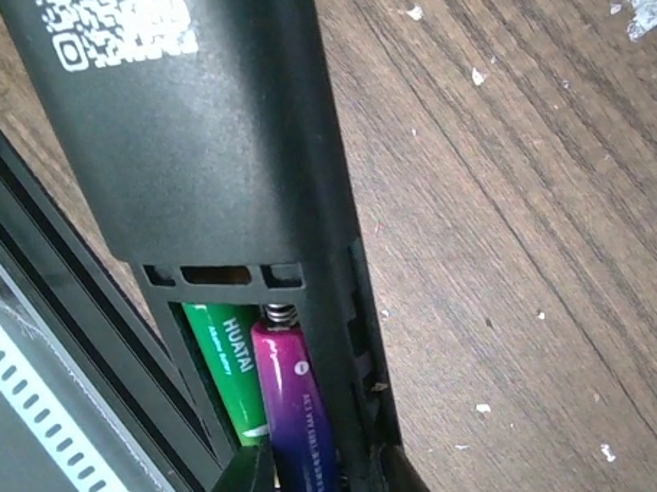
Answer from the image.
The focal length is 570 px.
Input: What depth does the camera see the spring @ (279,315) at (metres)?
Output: 0.080
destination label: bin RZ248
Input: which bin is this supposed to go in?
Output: bin RZ248
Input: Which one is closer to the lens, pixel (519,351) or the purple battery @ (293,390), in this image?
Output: purple battery @ (293,390)
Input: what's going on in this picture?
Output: a black remote-like device with a green battery and a purple-blue one in its compartment is on a wood-look surface with little white bits scattered around.
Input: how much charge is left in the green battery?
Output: can't tell from the photo
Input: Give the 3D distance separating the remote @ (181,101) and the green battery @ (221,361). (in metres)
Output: 0.041
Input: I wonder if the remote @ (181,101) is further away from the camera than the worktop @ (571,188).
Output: Nope.
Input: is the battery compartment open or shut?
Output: it's open
